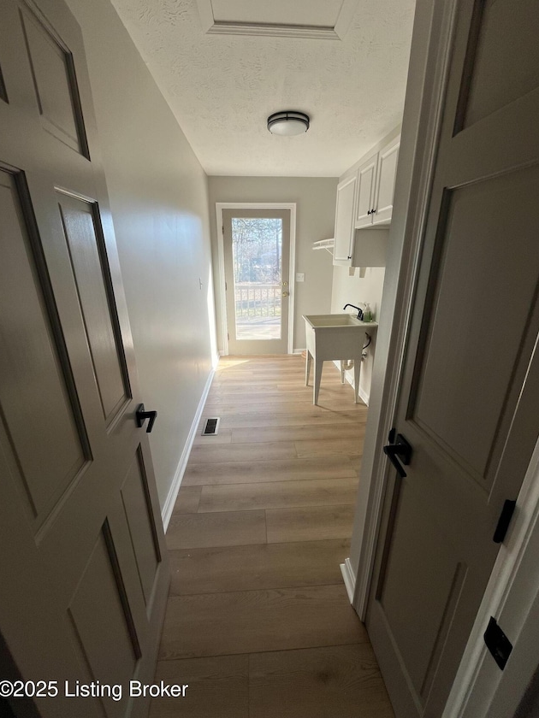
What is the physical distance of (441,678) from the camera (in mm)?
772

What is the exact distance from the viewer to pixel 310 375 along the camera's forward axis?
3.83 m

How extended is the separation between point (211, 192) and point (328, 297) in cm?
213

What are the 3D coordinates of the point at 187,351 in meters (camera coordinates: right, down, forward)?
(-0.70, -0.06, 2.54)

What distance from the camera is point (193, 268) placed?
9.29 ft

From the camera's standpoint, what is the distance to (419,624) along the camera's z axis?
34.7 inches

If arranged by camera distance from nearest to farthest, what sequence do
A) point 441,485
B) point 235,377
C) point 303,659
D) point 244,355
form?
point 441,485 < point 303,659 < point 235,377 < point 244,355

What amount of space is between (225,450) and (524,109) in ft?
7.88

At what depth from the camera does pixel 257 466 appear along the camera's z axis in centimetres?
225

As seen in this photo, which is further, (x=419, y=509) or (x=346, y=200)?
(x=346, y=200)

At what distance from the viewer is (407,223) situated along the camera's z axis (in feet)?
2.80

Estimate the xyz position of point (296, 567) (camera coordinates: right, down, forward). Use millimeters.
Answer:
(139, 1075, 1534)

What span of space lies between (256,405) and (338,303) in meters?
1.92

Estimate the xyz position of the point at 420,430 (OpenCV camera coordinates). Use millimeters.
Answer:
(429, 203, 843)

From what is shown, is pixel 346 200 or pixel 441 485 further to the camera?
pixel 346 200

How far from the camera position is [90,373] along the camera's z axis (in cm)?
75

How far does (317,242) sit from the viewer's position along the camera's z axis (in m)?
3.82

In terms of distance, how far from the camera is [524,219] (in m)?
0.53

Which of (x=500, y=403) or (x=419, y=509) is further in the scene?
(x=419, y=509)

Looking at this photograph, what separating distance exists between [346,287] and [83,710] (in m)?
3.75

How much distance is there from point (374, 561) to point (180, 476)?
4.59ft

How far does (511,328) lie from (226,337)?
4.06 meters

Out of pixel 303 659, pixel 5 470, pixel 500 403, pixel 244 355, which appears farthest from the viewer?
pixel 244 355
